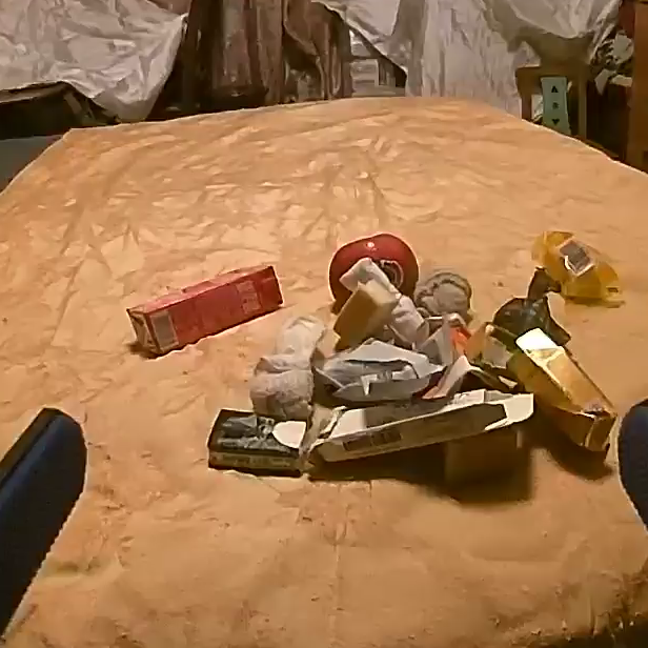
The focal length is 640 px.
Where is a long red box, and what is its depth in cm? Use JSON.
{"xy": [170, 322], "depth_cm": 53.5}
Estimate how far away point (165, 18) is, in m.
2.438
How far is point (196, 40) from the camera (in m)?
2.405
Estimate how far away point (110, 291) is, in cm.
65.8
